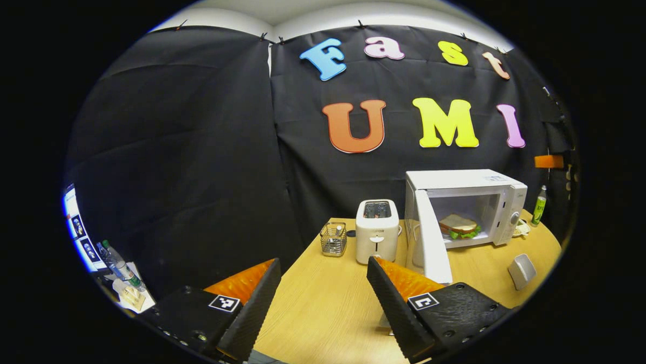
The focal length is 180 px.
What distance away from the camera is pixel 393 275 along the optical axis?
105mm

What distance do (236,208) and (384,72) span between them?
3.307 ft

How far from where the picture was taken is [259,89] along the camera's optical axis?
70.5cm

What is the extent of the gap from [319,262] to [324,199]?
433 mm

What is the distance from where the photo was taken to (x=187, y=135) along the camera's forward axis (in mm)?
495

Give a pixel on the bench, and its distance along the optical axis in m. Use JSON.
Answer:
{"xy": [317, 310], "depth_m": 0.283}

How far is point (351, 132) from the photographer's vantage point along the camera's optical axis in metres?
0.771

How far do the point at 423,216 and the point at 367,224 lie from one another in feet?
0.580

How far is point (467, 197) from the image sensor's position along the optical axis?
345 mm

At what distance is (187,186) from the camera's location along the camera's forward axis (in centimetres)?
51.0

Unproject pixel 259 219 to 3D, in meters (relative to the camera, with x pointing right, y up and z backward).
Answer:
(-0.289, -0.191, -0.737)

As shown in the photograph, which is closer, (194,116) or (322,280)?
(322,280)

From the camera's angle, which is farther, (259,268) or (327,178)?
(327,178)

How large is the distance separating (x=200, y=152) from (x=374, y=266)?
2.306 ft

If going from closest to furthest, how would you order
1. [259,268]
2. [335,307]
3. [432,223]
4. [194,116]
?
[259,268] → [432,223] → [335,307] → [194,116]

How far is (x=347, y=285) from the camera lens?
364 mm

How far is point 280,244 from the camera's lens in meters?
0.813

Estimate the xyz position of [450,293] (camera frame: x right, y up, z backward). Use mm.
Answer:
(73, -72, -58)
